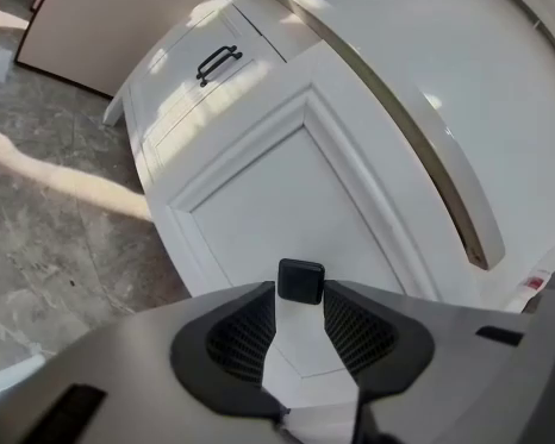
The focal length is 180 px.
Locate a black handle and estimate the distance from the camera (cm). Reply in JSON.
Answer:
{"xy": [216, 61], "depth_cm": 33.2}

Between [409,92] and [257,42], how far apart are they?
352 mm

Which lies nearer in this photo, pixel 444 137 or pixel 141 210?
pixel 444 137

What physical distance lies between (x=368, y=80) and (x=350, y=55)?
0.060 metres

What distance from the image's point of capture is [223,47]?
1.007 feet

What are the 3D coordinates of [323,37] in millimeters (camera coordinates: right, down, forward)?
(80, -363, 237)

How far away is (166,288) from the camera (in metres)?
0.594

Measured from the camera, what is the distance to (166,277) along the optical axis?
0.605 metres

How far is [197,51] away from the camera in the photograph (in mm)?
352

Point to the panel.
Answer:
(288, 213)

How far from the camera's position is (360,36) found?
191 millimetres

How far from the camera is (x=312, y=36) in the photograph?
9.97 inches

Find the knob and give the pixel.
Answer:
(301, 281)

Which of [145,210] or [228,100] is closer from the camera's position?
[228,100]

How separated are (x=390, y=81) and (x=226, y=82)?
346mm

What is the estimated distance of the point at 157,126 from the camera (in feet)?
1.410

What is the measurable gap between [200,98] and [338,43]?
0.337 m

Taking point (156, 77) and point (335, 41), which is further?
point (156, 77)

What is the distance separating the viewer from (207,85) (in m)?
0.356

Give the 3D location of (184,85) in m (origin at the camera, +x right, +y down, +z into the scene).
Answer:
(-0.265, -0.355, 0.380)
